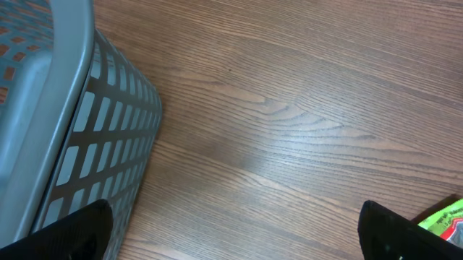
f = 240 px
- What is the current distance between the fingertips and the grey slatted basket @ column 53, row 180?
- 0.117 m
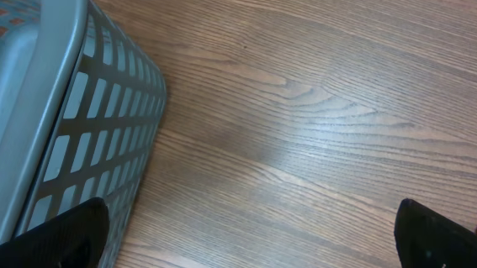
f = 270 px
- What is the current distance between the fingertips and the basket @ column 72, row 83?
- 0.111 m
